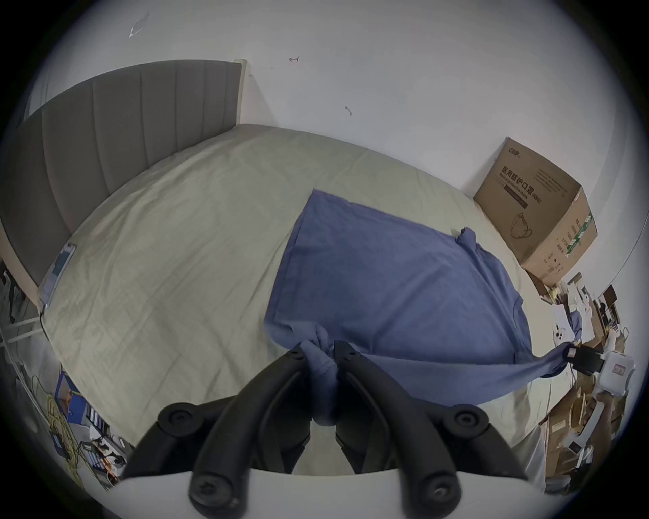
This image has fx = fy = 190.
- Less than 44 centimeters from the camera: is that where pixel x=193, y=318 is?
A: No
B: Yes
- B: Yes
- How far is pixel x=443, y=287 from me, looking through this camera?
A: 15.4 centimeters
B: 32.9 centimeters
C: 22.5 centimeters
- B: 32.9 centimeters
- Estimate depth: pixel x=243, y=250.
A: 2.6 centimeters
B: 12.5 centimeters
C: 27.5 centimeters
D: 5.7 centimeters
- C: 27.5 centimeters
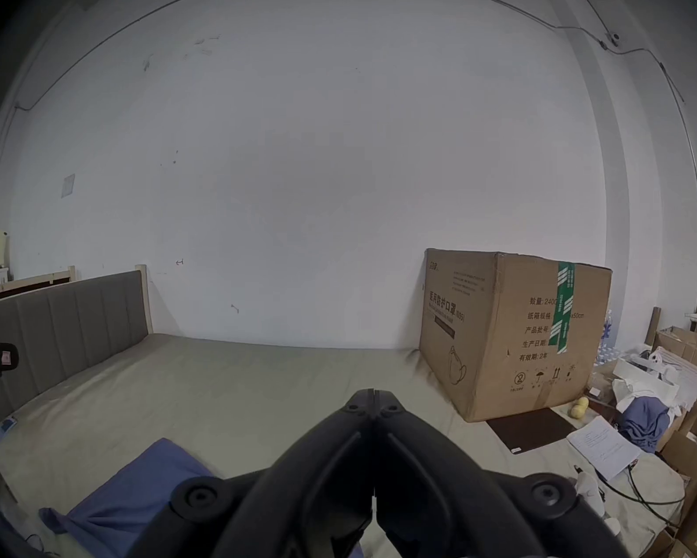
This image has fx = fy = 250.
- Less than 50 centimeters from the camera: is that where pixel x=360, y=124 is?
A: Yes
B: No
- B: No
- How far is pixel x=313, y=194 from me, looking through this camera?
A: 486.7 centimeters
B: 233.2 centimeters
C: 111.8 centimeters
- C: 111.8 centimeters
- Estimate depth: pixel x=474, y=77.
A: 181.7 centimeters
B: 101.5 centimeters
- B: 101.5 centimeters
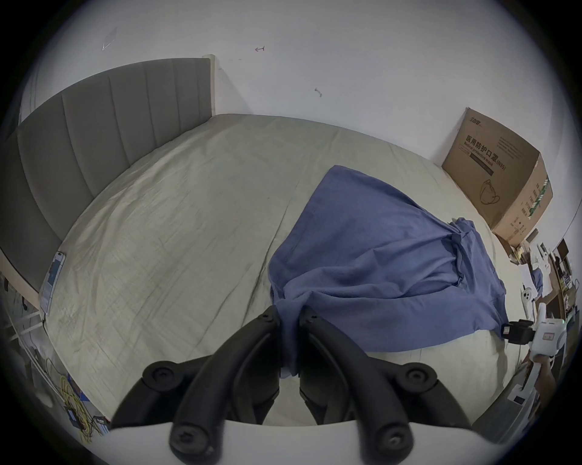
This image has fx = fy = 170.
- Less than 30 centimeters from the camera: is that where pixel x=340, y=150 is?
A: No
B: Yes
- A: No
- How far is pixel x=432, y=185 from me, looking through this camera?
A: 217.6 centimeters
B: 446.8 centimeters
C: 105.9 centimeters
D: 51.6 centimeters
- D: 51.6 centimeters
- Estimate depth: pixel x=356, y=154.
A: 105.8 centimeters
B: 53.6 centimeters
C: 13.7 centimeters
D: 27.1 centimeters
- B: 53.6 centimeters
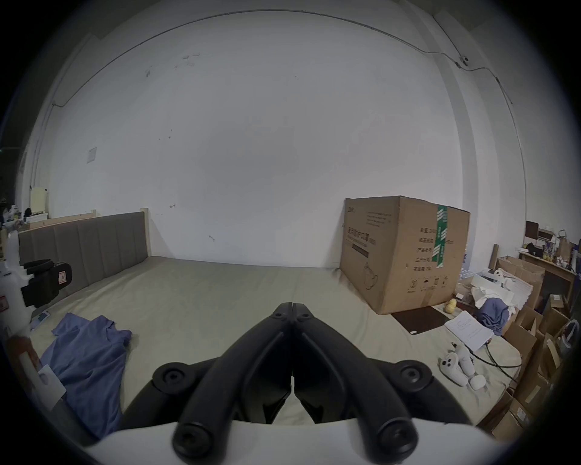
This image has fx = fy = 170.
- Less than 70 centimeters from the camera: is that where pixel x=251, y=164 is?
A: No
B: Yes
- A: No
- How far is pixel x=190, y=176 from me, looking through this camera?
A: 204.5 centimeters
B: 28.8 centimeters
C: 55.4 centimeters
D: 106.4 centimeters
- D: 106.4 centimeters
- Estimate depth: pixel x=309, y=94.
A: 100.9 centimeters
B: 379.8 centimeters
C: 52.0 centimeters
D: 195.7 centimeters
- A: 100.9 centimeters
